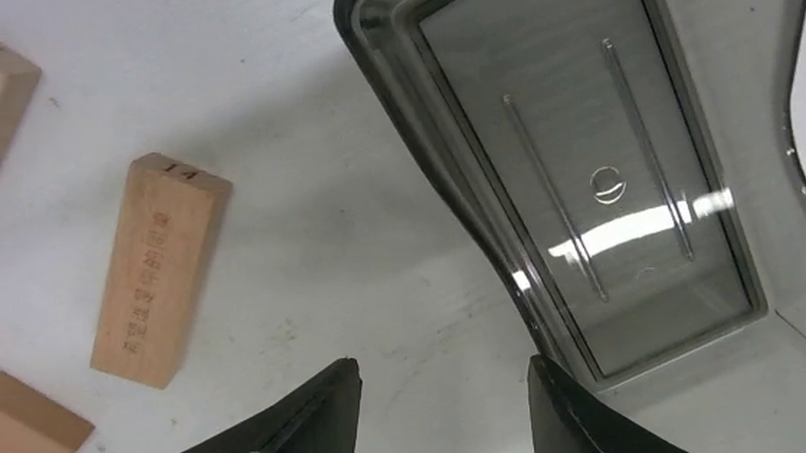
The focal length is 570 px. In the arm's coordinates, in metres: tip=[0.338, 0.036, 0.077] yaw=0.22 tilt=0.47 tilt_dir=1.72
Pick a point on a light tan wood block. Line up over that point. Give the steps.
Light tan wood block: at (174, 203)
Where the gripper would land: (442, 291)
Offset right in the picture ≈ -0.077 m
Offset up in the picture ≈ 0.037 m
Picture right, in the arm's axes = (cos(yaw), sin(yaw)) = (cos(0.22), sin(0.22)) = (0.976, 0.218)
Picture up, in the arm's axes = (-sin(yaw), cos(yaw)) = (-0.218, 0.976)
Move = offset right × picture right + offset up × picture up = -0.077 × (0.976, 0.218) + 0.037 × (-0.218, 0.976) = (-0.083, 0.019) m
Target = tip + move = (0.338, 0.036) + (-0.083, 0.019) = (0.255, 0.055) m
Length of the move = √((-0.083)² + 0.019²) = 0.085 m
Lined up before the move (within 0.02 m)? 0.085 ≥ 0.02, so no
